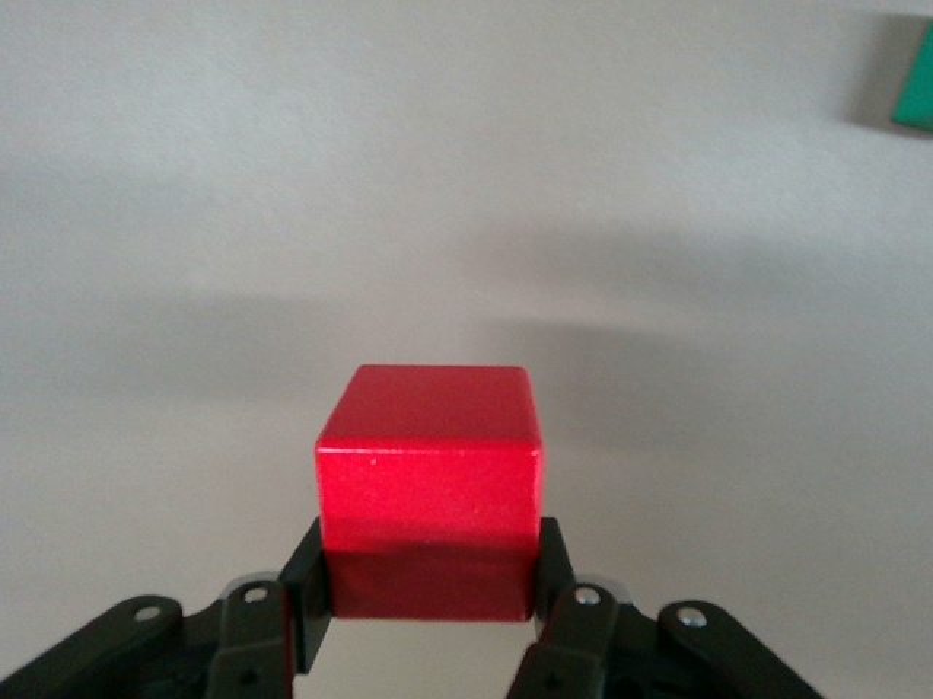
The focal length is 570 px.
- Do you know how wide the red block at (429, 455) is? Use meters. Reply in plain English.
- To grasp the red block at (429, 455), the gripper must open about 0.049 m.
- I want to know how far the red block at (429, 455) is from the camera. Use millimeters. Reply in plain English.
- The camera is separated from the red block at (429, 455) by 121 mm.
